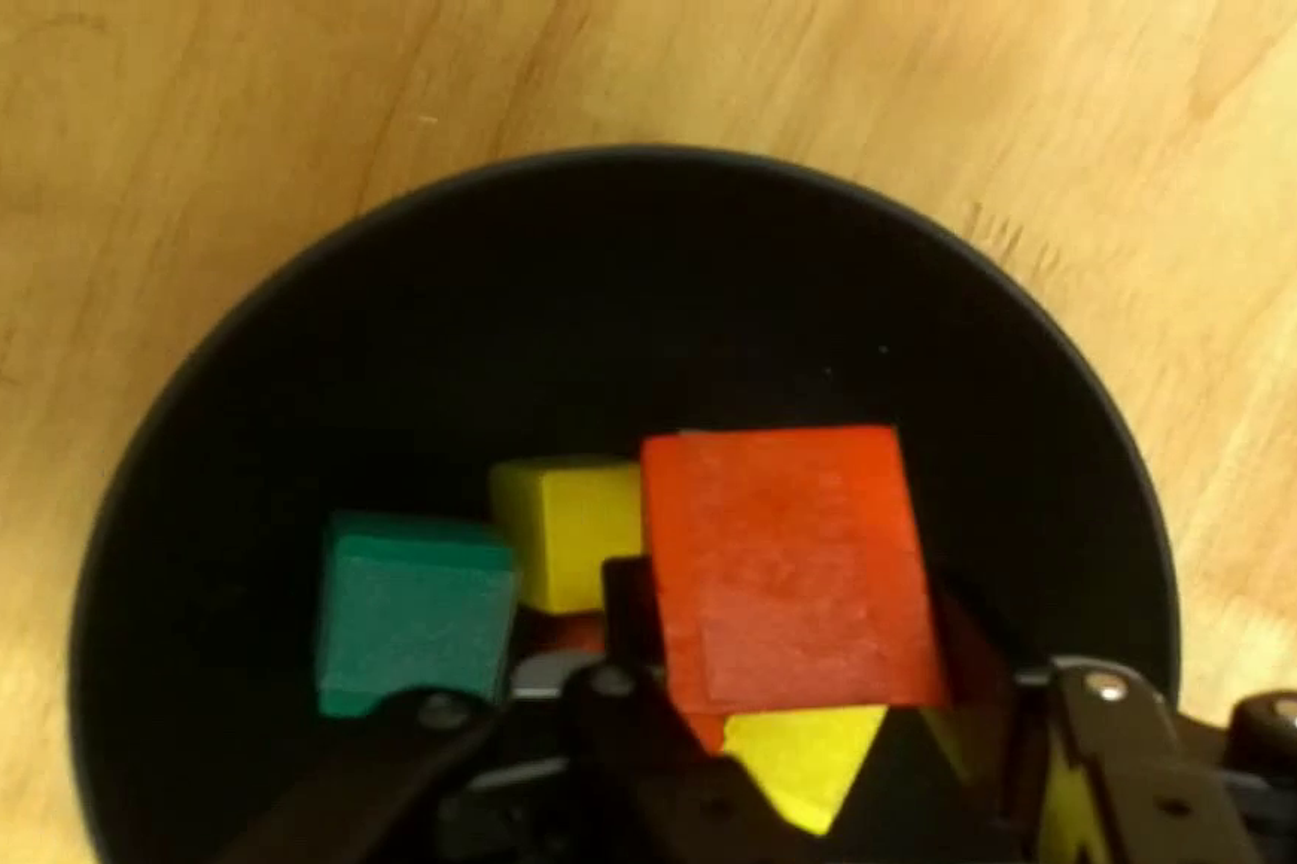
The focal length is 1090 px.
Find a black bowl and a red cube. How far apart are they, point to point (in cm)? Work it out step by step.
Black bowl: pixel (545, 297), depth ≈ 19.6 cm
Red cube: pixel (791, 553), depth ≈ 15.5 cm
Difference in the image plane ≈ 5.9 cm
Depth difference = 19.6 - 15.5 = 4.1 cm
Total distance = √(difference in the image plane² + depth difference²) = √(5.9² + 4.1²) = 7.2 cm
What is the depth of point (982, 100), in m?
0.213
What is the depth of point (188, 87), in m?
0.199
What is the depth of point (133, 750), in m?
0.177
